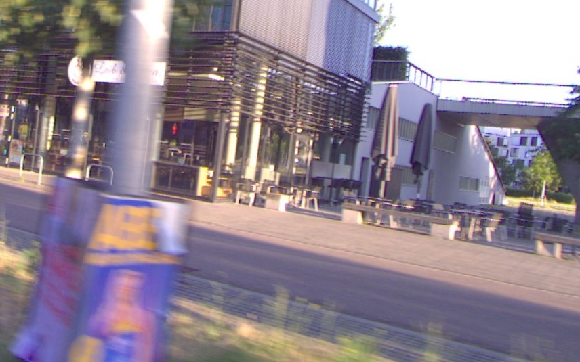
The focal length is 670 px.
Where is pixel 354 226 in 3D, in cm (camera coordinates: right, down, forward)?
(164, 117, 1881)

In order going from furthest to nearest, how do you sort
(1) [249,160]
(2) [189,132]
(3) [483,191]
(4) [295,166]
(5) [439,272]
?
(3) [483,191]
(2) [189,132]
(4) [295,166]
(1) [249,160]
(5) [439,272]

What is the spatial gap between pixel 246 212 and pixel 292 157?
6.12 metres

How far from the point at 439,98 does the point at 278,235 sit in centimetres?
2896

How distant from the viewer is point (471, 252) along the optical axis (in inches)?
657

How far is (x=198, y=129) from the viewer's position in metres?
31.8

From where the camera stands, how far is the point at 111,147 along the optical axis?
2846 millimetres

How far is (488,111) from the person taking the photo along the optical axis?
40.9 metres

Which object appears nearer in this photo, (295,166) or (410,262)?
(410,262)

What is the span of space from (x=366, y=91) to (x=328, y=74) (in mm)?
4708

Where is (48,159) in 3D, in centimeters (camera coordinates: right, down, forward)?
(-875, -73, 2327)

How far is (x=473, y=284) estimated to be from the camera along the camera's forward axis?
40.2ft

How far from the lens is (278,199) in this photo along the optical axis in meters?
20.5

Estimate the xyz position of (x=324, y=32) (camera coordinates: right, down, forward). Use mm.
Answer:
(1241, -5447, 25982)

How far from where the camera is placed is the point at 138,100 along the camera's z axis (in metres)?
2.86

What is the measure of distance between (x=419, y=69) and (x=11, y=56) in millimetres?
35124

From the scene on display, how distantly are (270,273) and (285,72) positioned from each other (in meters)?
13.1

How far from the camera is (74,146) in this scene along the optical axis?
5.67 metres

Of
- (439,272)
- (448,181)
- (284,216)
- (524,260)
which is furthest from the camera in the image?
(448,181)

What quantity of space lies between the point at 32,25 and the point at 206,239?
27.8ft

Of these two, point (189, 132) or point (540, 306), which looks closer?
point (540, 306)

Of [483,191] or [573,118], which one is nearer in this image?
[573,118]

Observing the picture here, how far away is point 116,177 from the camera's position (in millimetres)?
2840
